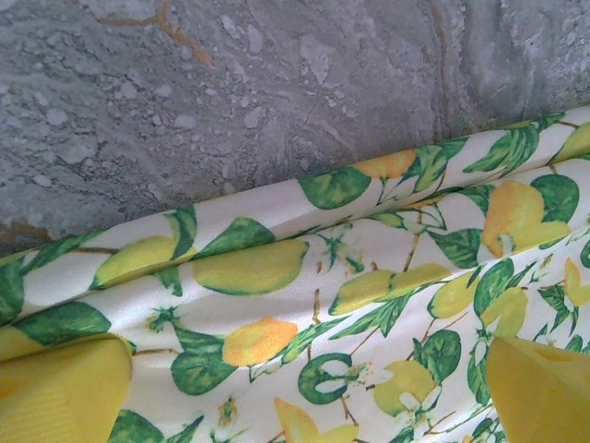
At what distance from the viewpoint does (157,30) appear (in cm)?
7.2

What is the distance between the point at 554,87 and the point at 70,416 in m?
0.166

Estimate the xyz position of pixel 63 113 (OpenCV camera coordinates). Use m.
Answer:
(-0.047, -0.022, 0.071)

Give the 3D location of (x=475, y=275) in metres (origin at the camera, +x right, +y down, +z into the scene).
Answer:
(0.061, 0.019, 0.125)

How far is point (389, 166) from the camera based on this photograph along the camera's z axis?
9.2 centimetres

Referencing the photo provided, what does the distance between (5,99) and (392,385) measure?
132 mm

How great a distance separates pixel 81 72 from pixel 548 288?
17.3cm

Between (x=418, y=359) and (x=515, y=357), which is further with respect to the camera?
(x=418, y=359)

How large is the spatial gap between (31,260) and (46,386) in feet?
0.079

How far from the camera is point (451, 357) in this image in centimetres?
13.4

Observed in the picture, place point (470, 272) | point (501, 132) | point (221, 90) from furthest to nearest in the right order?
point (470, 272) > point (501, 132) > point (221, 90)

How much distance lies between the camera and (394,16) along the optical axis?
0.091 m

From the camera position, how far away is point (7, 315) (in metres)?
0.071

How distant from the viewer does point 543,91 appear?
0.396ft

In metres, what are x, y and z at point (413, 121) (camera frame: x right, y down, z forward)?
(0.033, -0.029, 0.104)

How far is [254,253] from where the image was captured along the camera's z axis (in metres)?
0.084

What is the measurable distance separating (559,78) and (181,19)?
12.3 cm

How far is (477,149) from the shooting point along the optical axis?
0.099 metres

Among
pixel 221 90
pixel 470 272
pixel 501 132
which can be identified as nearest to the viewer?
pixel 221 90

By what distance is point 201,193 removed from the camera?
0.087m

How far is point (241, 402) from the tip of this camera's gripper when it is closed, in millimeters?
29

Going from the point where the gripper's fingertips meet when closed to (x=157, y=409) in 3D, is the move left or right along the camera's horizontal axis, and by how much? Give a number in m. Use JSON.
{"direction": "left", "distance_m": 0.039}

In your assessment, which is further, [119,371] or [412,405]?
[412,405]

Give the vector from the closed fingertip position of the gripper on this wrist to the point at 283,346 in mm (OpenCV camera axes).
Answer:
(-6, -1, 7)

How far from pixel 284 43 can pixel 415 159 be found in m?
0.043

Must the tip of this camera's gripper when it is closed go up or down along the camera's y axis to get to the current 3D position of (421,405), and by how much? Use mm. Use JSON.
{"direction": "down", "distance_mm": 33}

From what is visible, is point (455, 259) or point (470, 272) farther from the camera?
point (470, 272)
